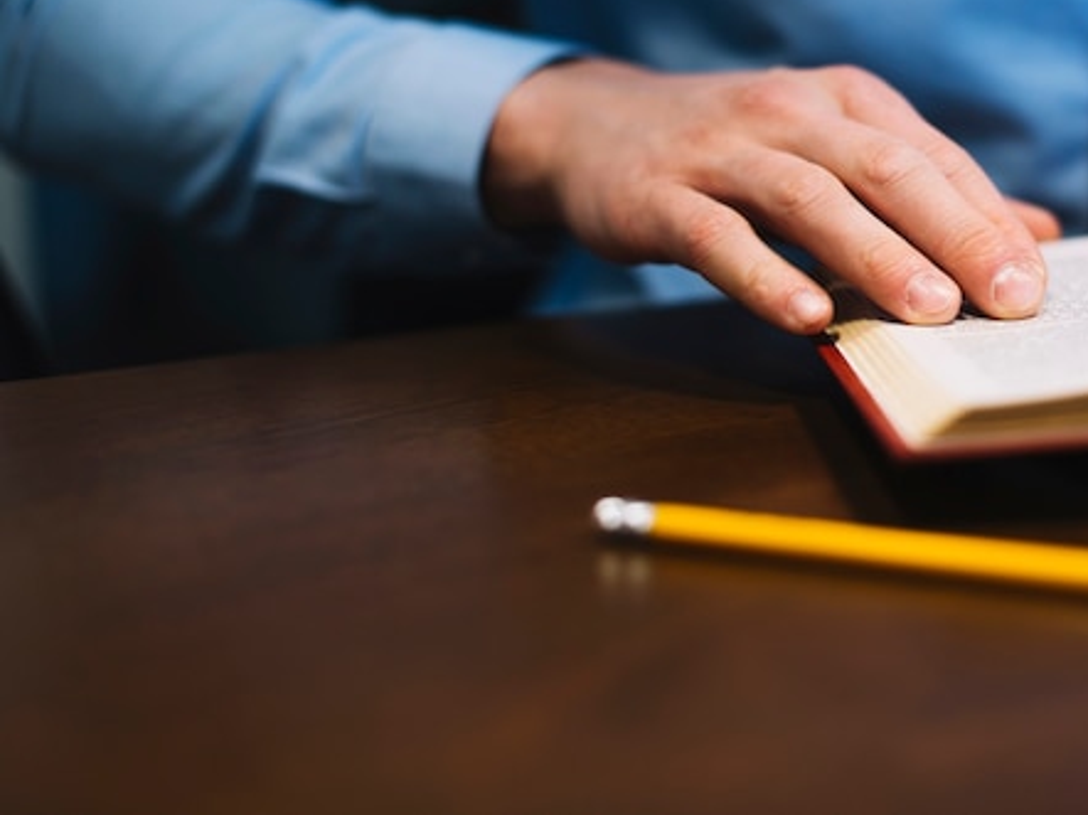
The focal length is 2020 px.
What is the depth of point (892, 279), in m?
0.502
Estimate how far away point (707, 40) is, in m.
0.761
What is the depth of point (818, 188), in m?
0.529
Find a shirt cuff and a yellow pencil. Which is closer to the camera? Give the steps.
Shirt cuff: pixel (446, 141), depth ≈ 65.3 cm
Yellow pencil: pixel (1022, 565), depth ≈ 40.9 cm
Comparison: 40.9 < 65.3
Closer to the camera: yellow pencil
